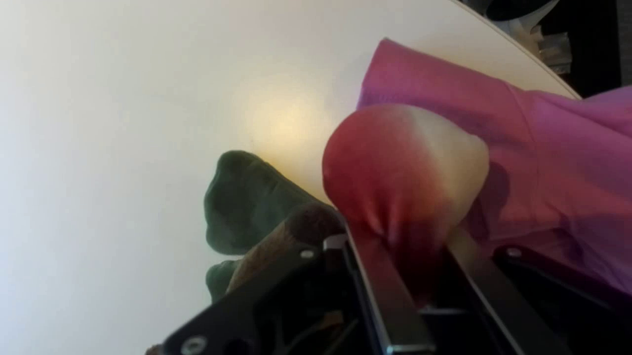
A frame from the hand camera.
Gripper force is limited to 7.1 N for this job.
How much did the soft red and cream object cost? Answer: Can't tell from the photo
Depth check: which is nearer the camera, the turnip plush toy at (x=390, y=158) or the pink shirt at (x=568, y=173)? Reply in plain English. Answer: Between the turnip plush toy at (x=390, y=158) and the pink shirt at (x=568, y=173), the lens is nearest to the turnip plush toy.
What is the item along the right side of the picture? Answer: Pink cloth, possibly a shirt
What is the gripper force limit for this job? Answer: 7.1 N
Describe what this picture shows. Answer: A dark gripper is over a white table with a soft red and cream object between its jaws, pink cloth on the right, and a partly hidden green and brown soft item on the left.
